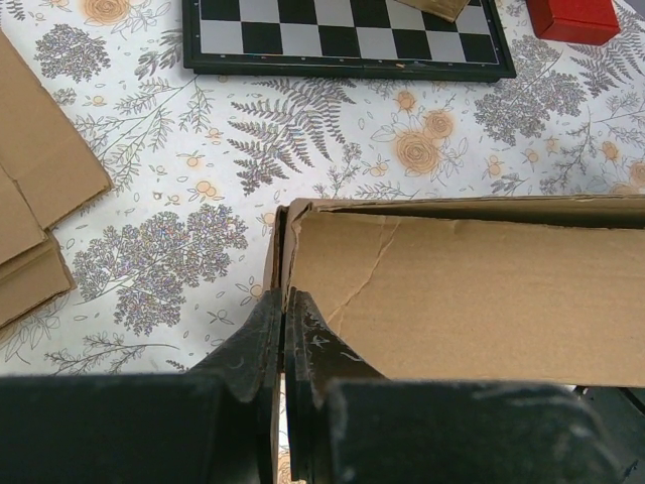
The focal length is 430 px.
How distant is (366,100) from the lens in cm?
41.1

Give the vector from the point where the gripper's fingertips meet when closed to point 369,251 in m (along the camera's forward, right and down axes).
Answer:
(0.015, 0.029, -0.017)

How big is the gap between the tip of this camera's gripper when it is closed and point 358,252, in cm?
3.2

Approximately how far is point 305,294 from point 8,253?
0.255 m

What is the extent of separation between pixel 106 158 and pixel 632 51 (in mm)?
575

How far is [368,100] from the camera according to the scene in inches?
16.19

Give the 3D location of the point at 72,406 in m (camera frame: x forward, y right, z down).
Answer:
(0.030, -0.018, 0.012)

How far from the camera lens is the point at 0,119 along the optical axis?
12.53 inches

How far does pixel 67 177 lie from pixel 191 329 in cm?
14.5

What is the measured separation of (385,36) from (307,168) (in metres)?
0.154

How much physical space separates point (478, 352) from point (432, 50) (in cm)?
33.9

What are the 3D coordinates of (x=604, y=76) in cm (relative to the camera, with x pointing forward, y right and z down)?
(49.2, 30.8, -18.2)

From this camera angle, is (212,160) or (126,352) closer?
(126,352)

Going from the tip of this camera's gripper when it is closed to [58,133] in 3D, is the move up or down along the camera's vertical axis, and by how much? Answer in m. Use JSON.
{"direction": "up", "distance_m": 0.104}

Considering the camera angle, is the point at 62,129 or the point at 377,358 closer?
the point at 377,358

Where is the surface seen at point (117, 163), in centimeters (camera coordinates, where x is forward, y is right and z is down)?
(33.7, -16.5, -6.3)

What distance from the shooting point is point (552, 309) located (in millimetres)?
176

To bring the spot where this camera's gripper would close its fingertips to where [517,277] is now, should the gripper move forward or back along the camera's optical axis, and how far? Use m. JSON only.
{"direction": "forward", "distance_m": 0.024}

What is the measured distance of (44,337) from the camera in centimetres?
28.7

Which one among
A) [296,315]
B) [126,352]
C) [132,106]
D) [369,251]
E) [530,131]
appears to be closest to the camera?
[296,315]

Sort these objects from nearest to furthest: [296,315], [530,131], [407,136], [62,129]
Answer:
1. [296,315]
2. [62,129]
3. [407,136]
4. [530,131]

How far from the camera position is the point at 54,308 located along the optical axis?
294mm

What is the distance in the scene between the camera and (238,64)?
14.56 inches

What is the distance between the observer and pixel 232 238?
34.0cm

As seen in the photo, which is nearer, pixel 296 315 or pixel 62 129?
pixel 296 315

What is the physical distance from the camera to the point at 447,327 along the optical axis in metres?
0.169

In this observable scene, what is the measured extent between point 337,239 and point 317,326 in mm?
60
